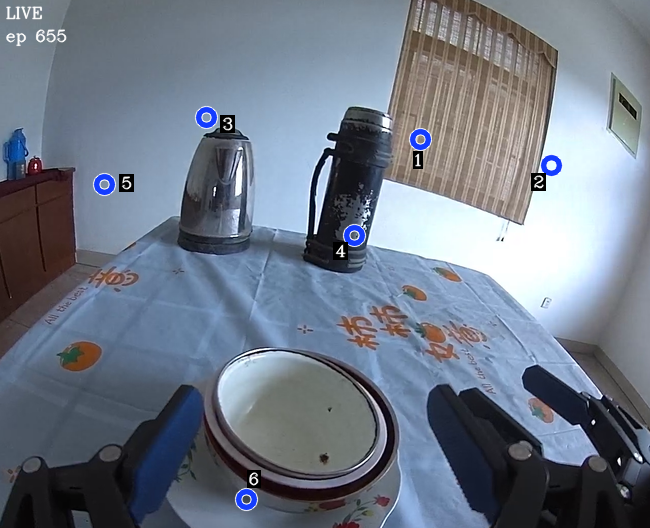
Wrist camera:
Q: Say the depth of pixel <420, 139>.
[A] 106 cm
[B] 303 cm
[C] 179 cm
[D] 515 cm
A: [C] 179 cm
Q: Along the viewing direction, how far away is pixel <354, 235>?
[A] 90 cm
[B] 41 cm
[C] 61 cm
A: [C] 61 cm
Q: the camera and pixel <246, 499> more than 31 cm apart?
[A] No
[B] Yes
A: [A] No
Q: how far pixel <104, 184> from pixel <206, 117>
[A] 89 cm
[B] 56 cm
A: [A] 89 cm
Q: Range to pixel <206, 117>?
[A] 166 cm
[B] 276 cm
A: [A] 166 cm
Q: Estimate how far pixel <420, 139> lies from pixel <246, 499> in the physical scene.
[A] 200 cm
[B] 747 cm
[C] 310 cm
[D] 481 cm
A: [A] 200 cm
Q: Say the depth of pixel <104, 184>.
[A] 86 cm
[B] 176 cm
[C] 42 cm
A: [B] 176 cm
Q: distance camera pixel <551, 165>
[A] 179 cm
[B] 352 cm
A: [A] 179 cm
